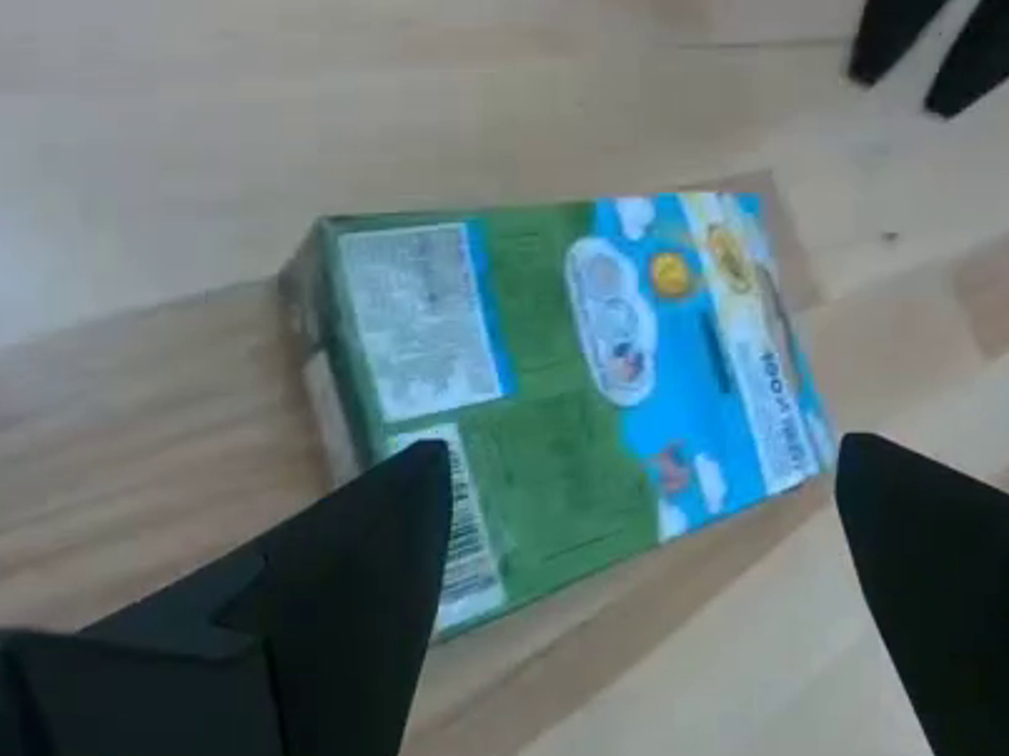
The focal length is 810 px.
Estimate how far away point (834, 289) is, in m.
0.257
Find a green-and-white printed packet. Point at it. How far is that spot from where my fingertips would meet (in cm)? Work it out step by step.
Where the fingertips would meet: at (641, 473), depth ~ 11.0 cm
Green-and-white printed packet: at (559, 384), depth ~ 15.0 cm
Forward = object depth - fingertip depth = 15.0 - 11.0 = 4.0 cm
Right of the fingertips ~ -1.1 cm
Down from the fingertips ~ -0.9 cm
Straight-line distance = sqrt(forward**2 + right**2 + down**2) = sqrt(4.0**2 + (-1.1)**2 + (-0.9)**2) = 4.2 cm
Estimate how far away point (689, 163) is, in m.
0.235
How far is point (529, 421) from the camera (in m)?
0.144
